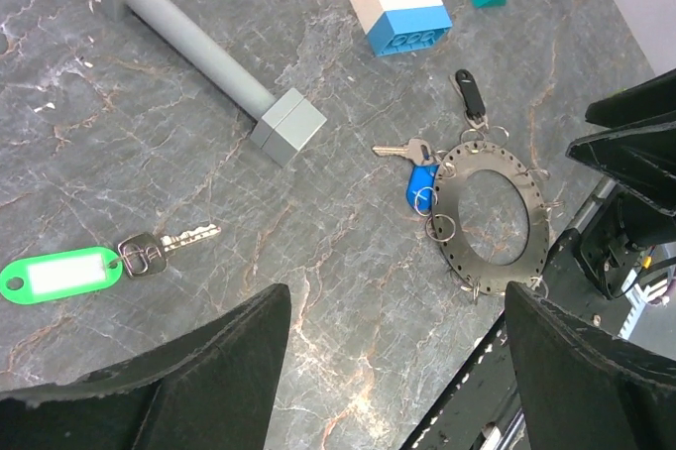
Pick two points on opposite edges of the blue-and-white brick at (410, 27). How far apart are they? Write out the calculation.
Physical span ≈ 7.0 cm
Opposite edges: (363, 27), (449, 27)
Span in the image = 449 − 363 = 86 px
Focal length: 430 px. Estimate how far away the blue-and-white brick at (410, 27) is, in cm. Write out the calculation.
Depth = focal length × physical span / span in the image = 430 × 7.0 / 86 = 35.0 cm
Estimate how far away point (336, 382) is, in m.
0.27
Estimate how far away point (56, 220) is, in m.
0.21
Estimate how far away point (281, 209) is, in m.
0.28
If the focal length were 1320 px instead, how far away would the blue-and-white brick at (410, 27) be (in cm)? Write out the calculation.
Depth = focal length × physical span / span in the image = 1320 × 7.0 / 86 = 107.4 cm
